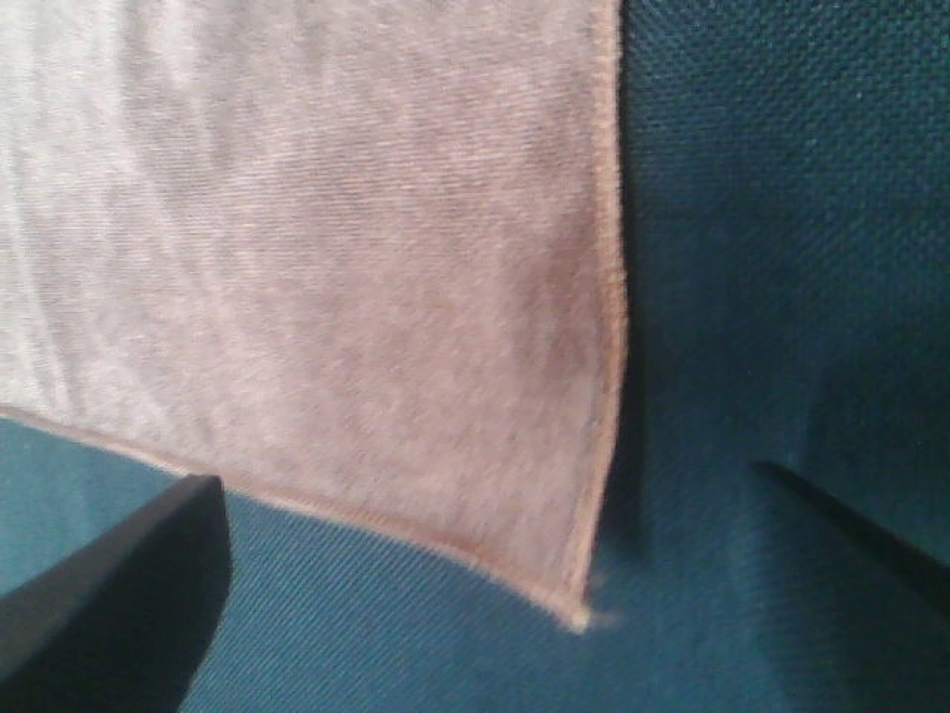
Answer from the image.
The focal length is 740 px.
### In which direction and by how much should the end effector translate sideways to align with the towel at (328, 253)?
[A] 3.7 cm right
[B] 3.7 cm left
B

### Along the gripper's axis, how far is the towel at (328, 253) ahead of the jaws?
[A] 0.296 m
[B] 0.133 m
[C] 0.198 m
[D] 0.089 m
D

